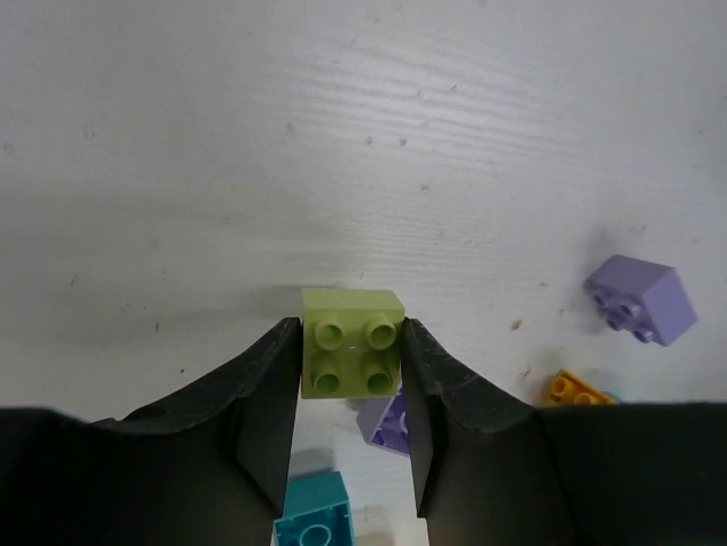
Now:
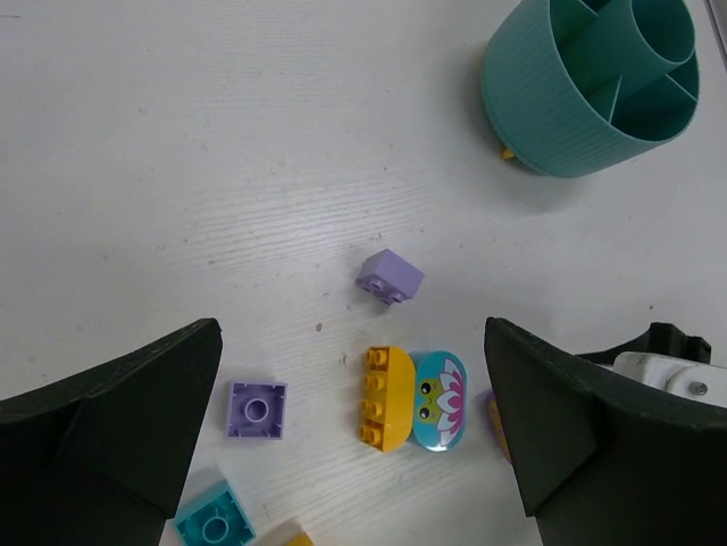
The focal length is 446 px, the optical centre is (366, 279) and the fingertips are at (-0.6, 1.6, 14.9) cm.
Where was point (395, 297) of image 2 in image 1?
[642, 334]
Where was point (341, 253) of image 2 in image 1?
[588, 235]
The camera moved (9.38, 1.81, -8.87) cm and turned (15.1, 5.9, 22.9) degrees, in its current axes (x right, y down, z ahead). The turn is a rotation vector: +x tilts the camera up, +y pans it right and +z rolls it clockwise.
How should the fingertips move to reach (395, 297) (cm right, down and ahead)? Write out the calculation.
In image 1: (642, 334)
Lens distortion: small
Without the rotation = (642, 334) rotated by (-15.1, -5.9, -22.9) degrees = (613, 346)
Shift in x = 613 - 395 = 218 px
Pixels from centre = 613 - 366 = 247 px
Depth = (focal length × move right - pixels from centre × move ahead) / shift = (446 × 9.38 - 247 × (-8.87)) / 218 = (4183.48 - (-2190.89)) / 218 = 6374.37 / 218 = 29.2 cm
Right of the camera = (x - centre x) × depth / focal length = (395 - 366) × 29.2 / 446 = 1.9 cm
Down from the camera = (y - centre y) × depth / focal length = (297 - 279) × 29.2 / 446 = 1.2 cm
From the fingertips = (right, down, depth) - fingertips = (1.9, 1.2, 29.2) - (-0.6, 1.6, 14.9) = (2.5, -0.4, 14.3) cm
Would the fingertips close on that exact spot? no
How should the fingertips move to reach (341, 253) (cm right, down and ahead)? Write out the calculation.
In image 1: (588, 235)
Lens distortion: small
Without the rotation = (588, 235) rotated by (-15.1, -5.9, -22.9) degrees = (522, 280)
Shift in x = 522 - 341 = 181 px
Pixels from centre = 522 - 366 = 156 px
Depth = (focal length × move right - pixels from centre × move ahead) / shift = (446 × 9.38 - 156 × (-8.87)) / 181 = (4183.48 - (-1383.72)) / 181 = 5567.2 / 181 = 30.8 cm
Right of the camera = (x - centre x) × depth / focal length = (341 - 366) × 30.8 / 446 = -1.7 cm
Down from the camera = (y - centre y) × depth / focal length = (253 - 279) × 30.8 / 446 = -1.8 cm
From the fingertips = (right, down, depth) - fingertips = (-1.7, -1.8, 30.8) - (-0.6, 1.6, 14.9) = (-1.1, -3.4, 15.9) cm
Would the fingertips close on that exact spot? no
